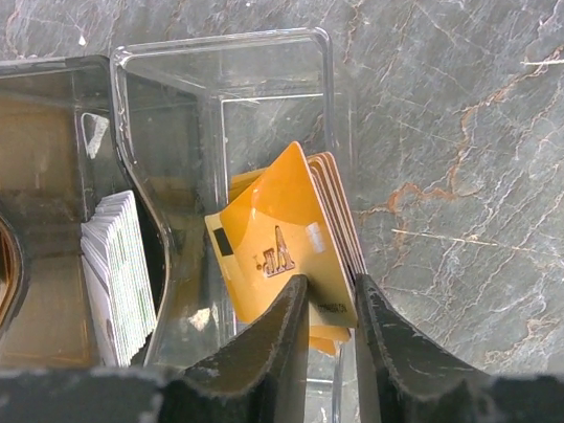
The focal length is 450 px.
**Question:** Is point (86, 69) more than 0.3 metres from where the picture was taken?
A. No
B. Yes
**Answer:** A

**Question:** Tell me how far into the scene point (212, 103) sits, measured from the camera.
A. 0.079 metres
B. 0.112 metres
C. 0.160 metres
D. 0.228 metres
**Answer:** D

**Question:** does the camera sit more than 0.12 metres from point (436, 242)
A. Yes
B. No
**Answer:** A

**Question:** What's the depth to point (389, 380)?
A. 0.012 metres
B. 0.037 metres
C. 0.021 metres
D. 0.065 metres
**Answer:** D

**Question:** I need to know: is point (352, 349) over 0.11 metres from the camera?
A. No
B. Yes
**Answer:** B

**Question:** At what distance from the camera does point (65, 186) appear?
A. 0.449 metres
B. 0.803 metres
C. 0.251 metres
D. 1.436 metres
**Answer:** C

